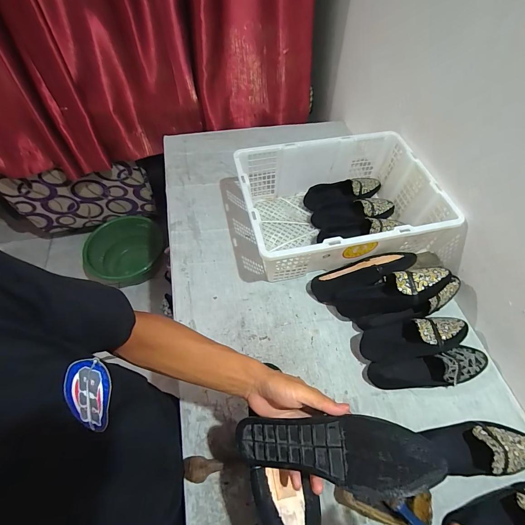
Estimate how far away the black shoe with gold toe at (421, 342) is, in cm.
63.6
